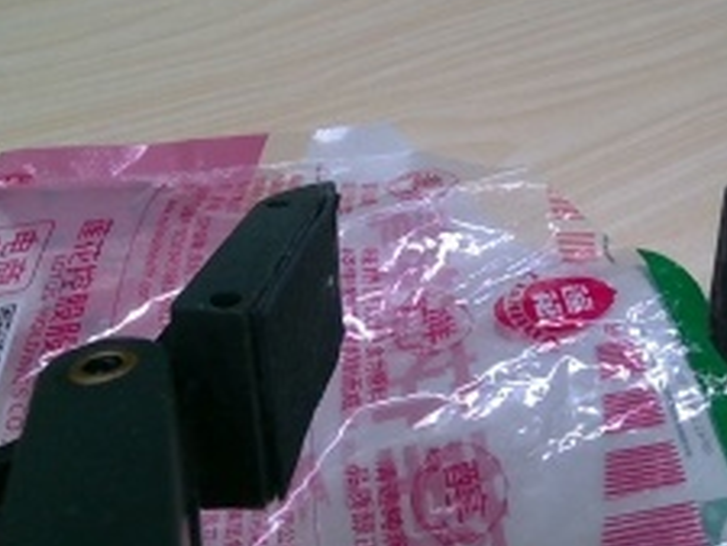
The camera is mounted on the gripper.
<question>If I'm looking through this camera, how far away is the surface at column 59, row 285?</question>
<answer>about 17.9cm</answer>
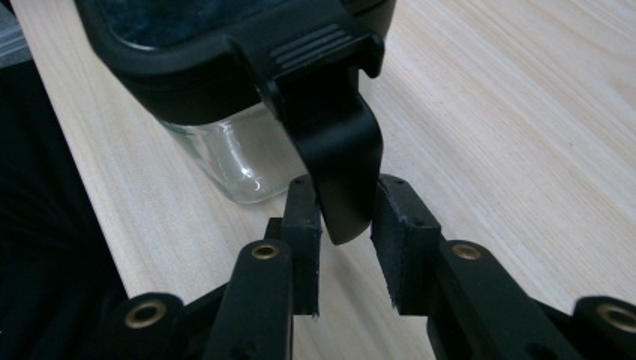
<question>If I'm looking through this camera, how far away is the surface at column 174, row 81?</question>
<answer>about 6.6cm</answer>
